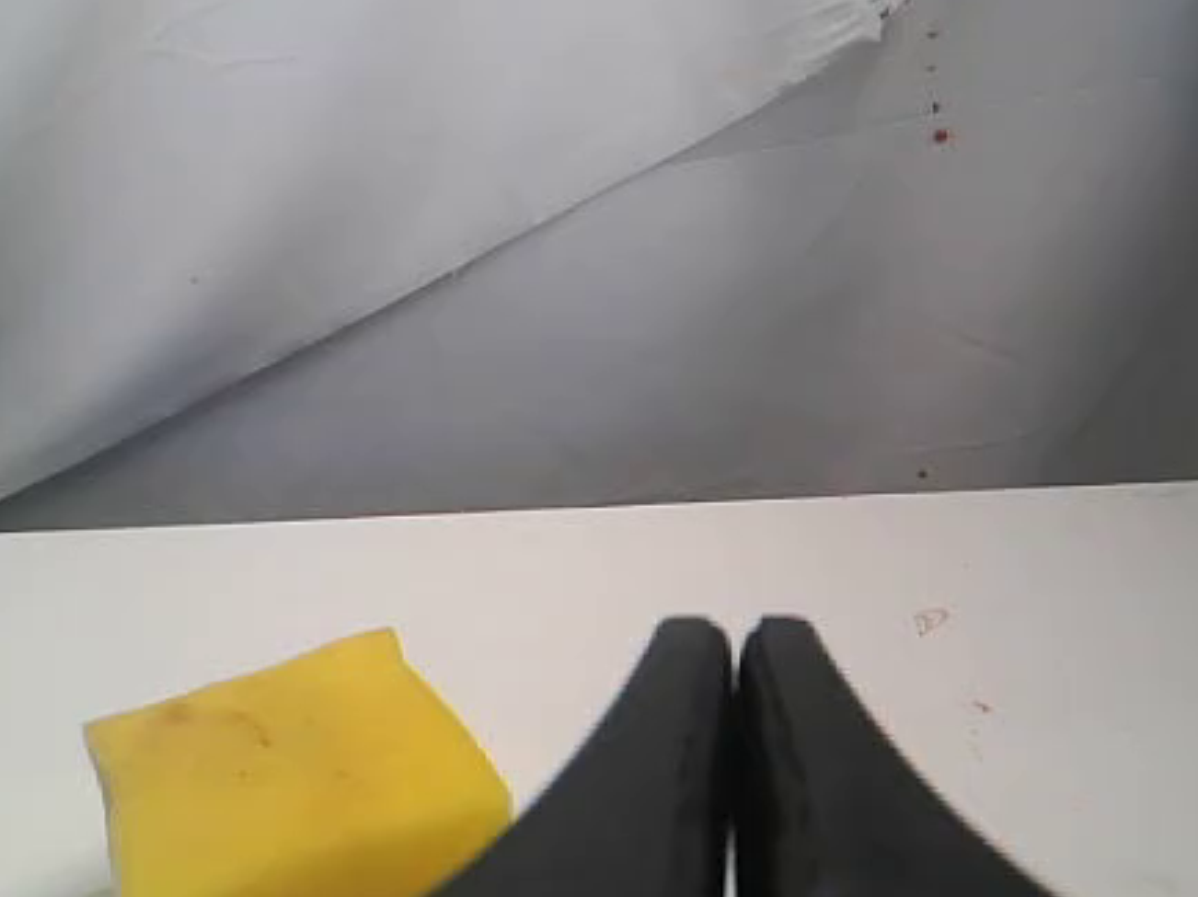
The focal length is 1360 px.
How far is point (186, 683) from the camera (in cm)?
58.3
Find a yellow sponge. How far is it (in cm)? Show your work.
Position in the image: (288, 837)
Endpoints: (120, 895), (440, 699)
Span in the image = √((440 − 120)² + (895 − 699)²) = 375 px
Physical span ≈ 10.7 cm
Depth = focal length × physical span / span in the image = 1360 × 10.7 / 375 = 38.8 cm
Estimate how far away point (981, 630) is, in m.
0.58
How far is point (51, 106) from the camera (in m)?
0.83
